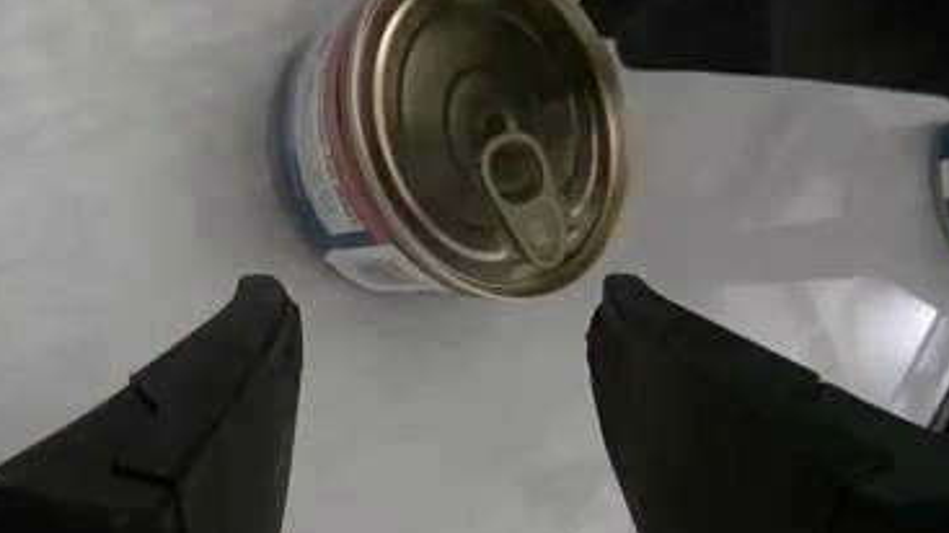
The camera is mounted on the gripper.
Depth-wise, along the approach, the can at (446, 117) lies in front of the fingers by 76 mm.
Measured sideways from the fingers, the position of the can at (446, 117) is 7 mm right.
